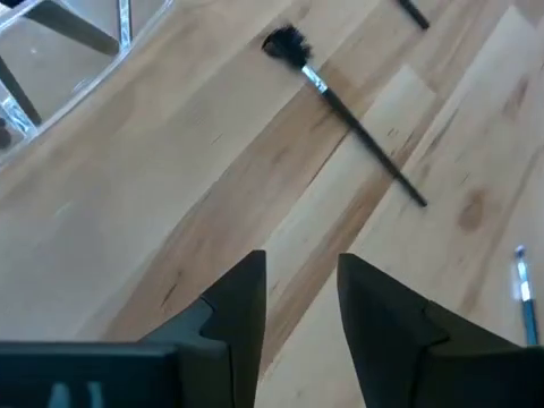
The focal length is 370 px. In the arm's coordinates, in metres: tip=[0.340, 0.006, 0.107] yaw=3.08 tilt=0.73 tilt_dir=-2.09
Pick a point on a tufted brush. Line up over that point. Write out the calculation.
Tufted brush: pixel (347, 119)
Where the gripper would land: (227, 292)
Gap right in the image ≈ 0.073 m
Gap up in the image ≈ 0.114 m
Image right, in the arm's axes = (cos(yaw), sin(yaw)) = (cos(3.08), sin(3.08)) = (-0.998, 0.062)
Image up, in the arm's axes = (-sin(yaw), cos(yaw)) = (-0.062, -0.998)
Move = gap right × image right + gap up × image up = 0.073 × (-0.998, 0.062) + 0.114 × (-0.062, -0.998) = (-0.080, -0.109) m
New position = tip + move = (0.340, 0.006) + (-0.080, -0.109) = (0.260, -0.103) m
Distance to move = √((-0.080)² + (-0.109)²) = 0.135 m
Already lined up (within 0.02 m)? 0.135 ≥ 0.02, so no
